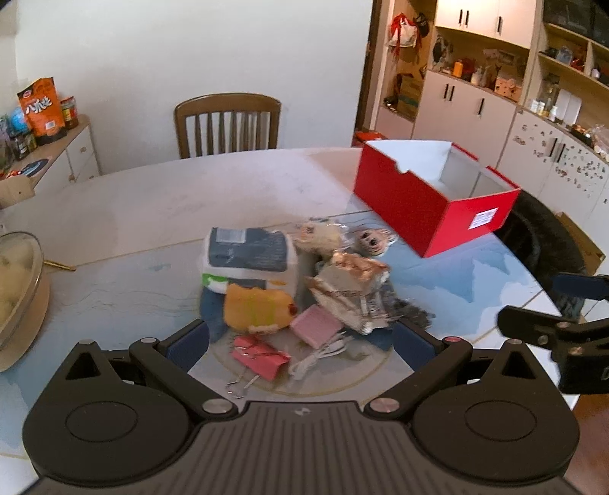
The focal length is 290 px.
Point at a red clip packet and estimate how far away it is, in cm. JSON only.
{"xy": [259, 356], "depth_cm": 26.1}
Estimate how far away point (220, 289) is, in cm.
32.1
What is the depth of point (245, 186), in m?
0.535
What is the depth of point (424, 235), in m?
0.406
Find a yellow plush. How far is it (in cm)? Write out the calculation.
Position in the image: (257, 310)
Endpoints: (223, 306), (294, 315)
Size in pixels = √((294 − 223)² + (315 − 306)²) = 72 px
Real size ≈ 7.4 cm
Depth = focal length × real size / size in pixels = 290 × 7.4 / 72 = 29.8 cm
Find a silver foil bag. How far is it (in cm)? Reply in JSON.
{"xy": [348, 291], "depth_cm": 29.9}
